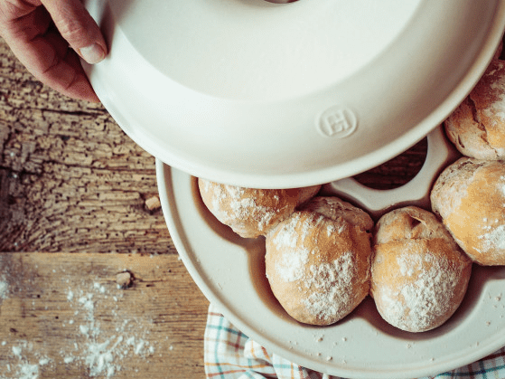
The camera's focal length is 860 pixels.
[request] Estimate how far the floured bread roll seen at [320, 260] lies from the ceramic bread baker lid seen at [326, 38] in the physical scene. (in mm)
[reply] 176 mm
[request] What's the depth of the floured bread roll seen at [320, 260] in this frame in mm?
[reply] 629 mm
[request] Grasp planning: width of the floured bread roll seen at [320, 260] in mm?
[reply] 78 mm
[request] From this vantage point, how far off is the ceramic bread baker lid seen at [326, 38] in mm?
[reply] 554 mm
